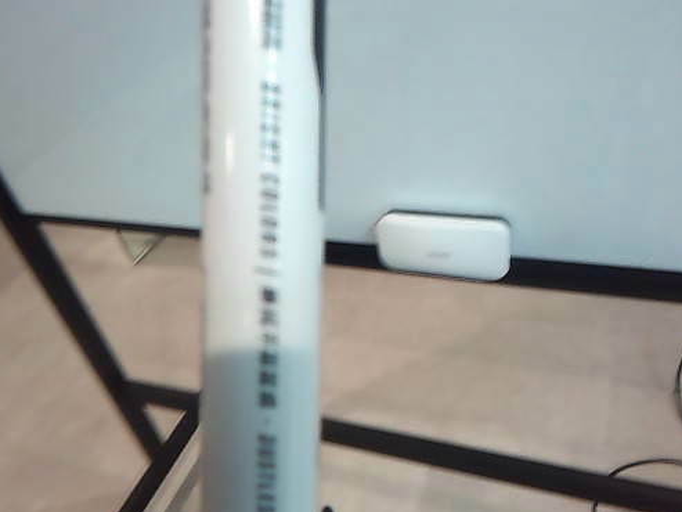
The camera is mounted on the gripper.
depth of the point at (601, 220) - 56.1 centimetres
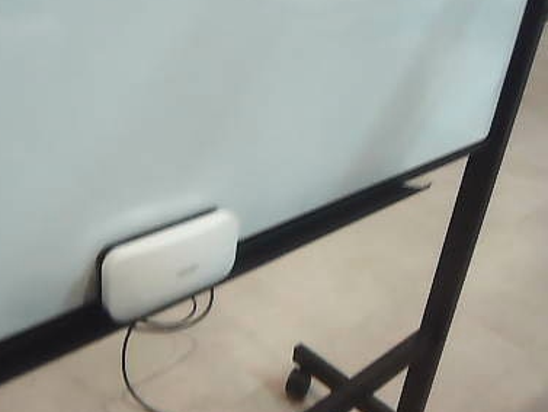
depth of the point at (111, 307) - 48.6 centimetres
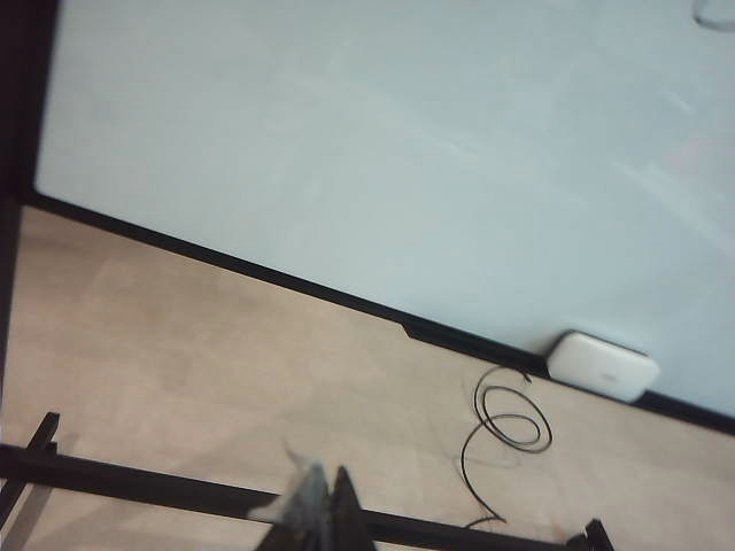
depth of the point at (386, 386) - 152.7 centimetres
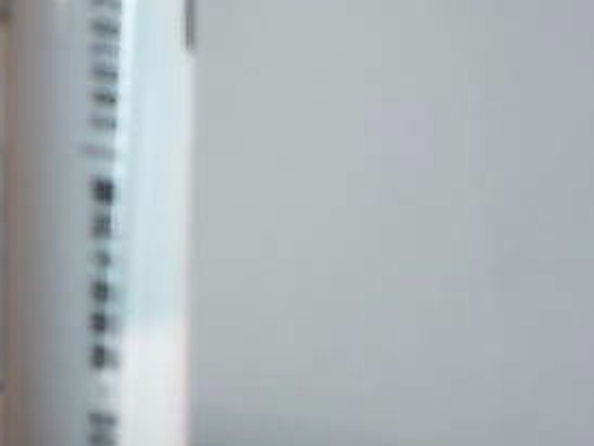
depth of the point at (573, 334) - 53.6 centimetres
